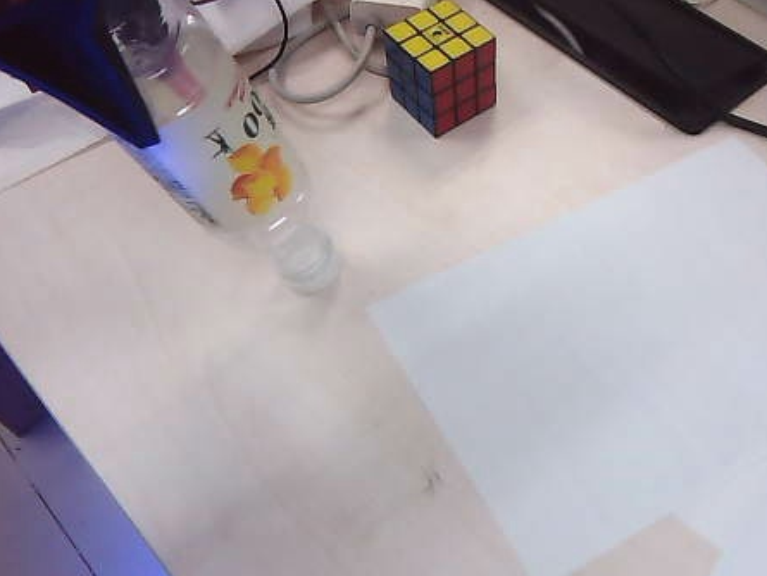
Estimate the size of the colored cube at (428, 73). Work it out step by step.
True span: about 8.8 cm
Edge pixels: (391, 92), (494, 41)
Apparent span = sqrt((494 - 391)^2 + (92 - 41)^2) = 115 px
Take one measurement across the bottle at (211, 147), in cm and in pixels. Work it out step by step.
True span: about 6.3 cm
Edge pixels: (164, 184), (267, 105)
Apparent span = sqrt((267 - 164)^2 + (184 - 105)^2) = 130 px
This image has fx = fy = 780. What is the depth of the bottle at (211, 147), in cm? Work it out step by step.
Depth = focal length * true span / apparent span = 780 * 6.3 / 130 = 37.8 cm
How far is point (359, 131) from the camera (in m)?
0.58
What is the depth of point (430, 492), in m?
0.44
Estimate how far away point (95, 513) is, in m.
1.24
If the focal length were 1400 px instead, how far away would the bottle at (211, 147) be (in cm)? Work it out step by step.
Depth = focal length * true span / apparent span = 1400 * 6.3 / 130 = 67.8 cm
